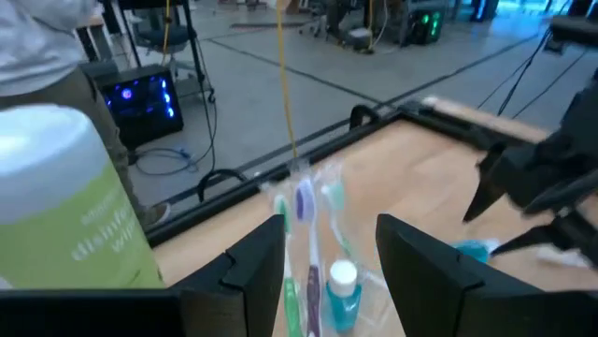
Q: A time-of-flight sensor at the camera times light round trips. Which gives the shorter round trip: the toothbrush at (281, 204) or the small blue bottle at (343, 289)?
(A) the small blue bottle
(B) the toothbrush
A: (A) the small blue bottle
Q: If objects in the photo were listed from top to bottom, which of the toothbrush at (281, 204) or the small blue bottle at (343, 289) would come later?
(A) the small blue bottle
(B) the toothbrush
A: (A) the small blue bottle
